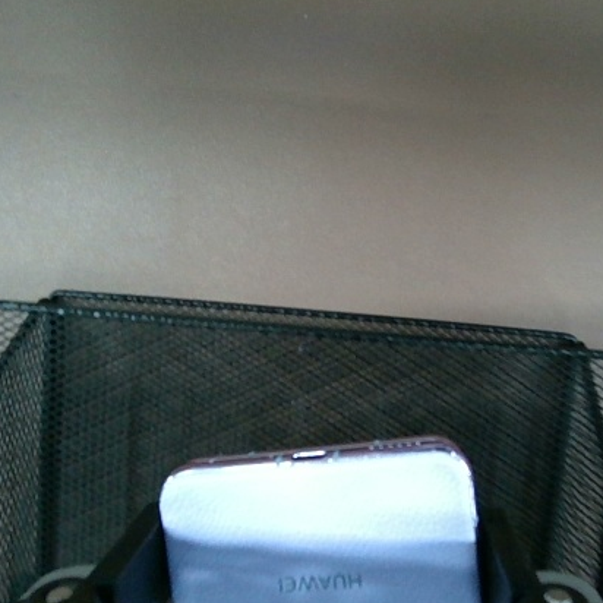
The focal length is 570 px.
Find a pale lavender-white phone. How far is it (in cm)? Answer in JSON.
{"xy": [321, 551], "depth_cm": 13.3}
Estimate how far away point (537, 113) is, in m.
0.259
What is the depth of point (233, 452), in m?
0.265
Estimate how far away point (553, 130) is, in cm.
26.0
